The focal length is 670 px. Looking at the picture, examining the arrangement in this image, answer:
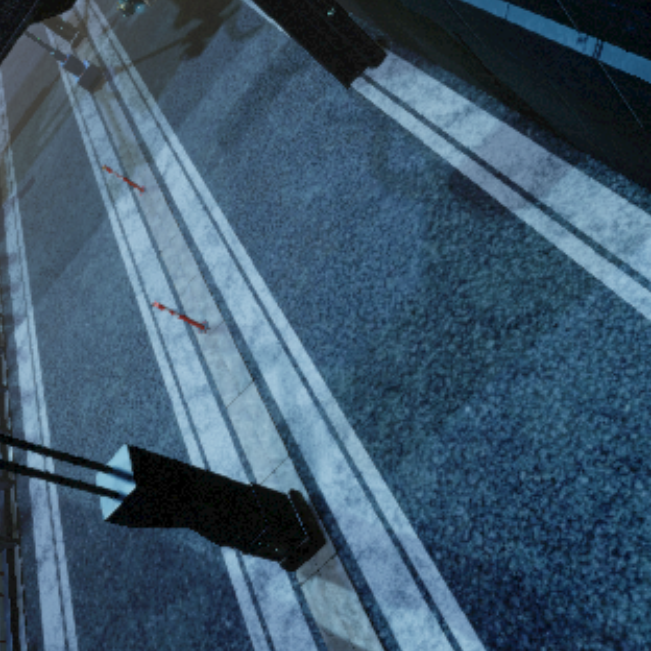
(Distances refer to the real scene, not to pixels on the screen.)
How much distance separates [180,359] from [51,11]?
5.16 m

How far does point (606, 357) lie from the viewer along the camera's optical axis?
6.26 meters

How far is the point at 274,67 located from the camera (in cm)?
1128

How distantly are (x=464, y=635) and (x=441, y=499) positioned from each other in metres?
1.10

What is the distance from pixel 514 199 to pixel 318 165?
3.18m

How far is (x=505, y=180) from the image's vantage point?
7.51m

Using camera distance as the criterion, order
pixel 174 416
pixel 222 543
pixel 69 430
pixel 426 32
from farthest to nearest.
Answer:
pixel 69 430 → pixel 174 416 → pixel 426 32 → pixel 222 543

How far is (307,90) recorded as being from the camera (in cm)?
1041

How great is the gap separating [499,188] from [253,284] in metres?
3.64

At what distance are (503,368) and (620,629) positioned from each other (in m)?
2.22

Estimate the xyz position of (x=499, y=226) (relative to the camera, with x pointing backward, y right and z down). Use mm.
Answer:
(-7362, 1784, -1082)

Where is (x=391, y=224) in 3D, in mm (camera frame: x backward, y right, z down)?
(-8307, 757, -1266)

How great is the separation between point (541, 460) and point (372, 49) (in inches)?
234

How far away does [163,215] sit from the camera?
38.6ft

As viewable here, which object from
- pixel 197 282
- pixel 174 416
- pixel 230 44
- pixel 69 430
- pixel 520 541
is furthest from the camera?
pixel 230 44

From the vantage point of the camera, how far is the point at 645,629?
547 centimetres

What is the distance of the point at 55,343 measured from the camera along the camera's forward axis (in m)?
12.7

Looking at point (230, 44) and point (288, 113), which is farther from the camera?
point (230, 44)

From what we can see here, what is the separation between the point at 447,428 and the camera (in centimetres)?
693

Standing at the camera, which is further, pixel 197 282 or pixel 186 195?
pixel 186 195

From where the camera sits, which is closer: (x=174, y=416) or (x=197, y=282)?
(x=174, y=416)

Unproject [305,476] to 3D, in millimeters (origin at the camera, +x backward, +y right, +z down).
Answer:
(-7807, -280, 1665)

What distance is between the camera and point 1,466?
487 centimetres
